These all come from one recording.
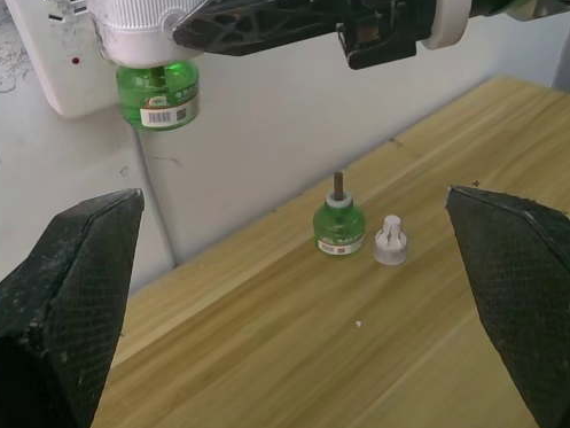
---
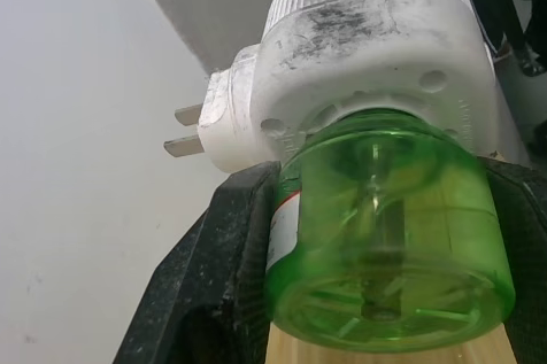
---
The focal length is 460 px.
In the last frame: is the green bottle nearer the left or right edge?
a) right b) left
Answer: a) right
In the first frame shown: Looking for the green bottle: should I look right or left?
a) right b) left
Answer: b) left
